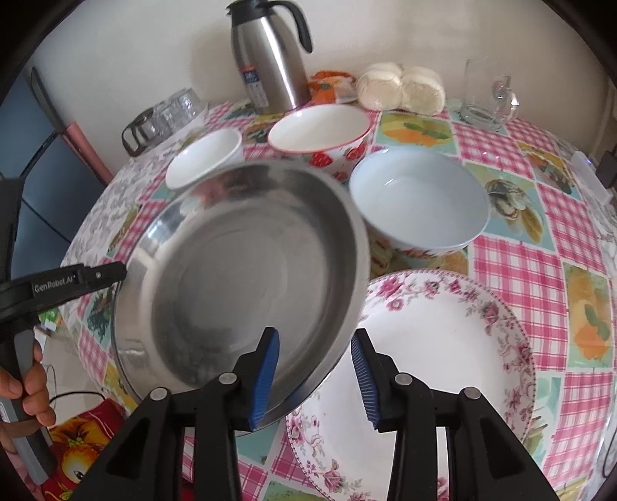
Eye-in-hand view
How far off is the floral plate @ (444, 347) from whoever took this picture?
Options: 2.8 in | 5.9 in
5.9 in
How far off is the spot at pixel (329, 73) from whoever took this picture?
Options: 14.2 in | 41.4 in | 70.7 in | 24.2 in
14.2 in
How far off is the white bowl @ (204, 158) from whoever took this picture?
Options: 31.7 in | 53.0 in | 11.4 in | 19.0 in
11.4 in
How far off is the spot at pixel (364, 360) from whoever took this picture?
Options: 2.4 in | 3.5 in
3.5 in
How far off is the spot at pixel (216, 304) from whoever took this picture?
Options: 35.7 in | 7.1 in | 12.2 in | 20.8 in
7.1 in
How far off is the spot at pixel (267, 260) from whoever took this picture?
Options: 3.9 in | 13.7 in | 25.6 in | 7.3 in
7.3 in
